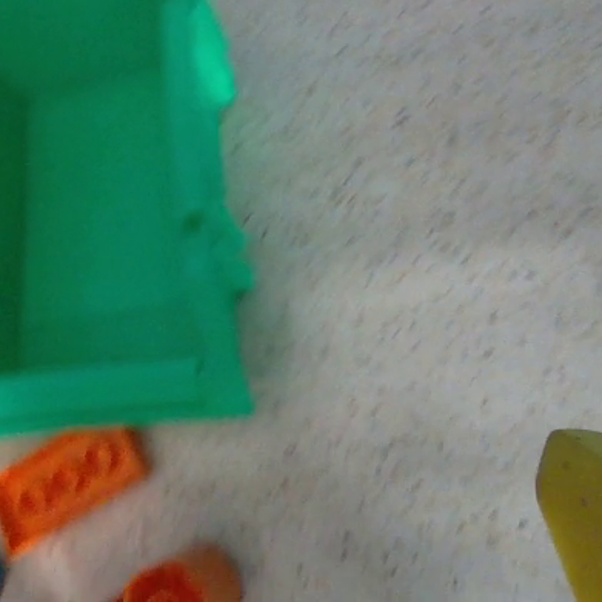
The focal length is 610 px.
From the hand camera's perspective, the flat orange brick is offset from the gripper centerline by 12 cm down.
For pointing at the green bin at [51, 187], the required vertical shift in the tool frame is down.
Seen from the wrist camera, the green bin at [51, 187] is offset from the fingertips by 9 cm left.
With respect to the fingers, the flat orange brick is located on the left.
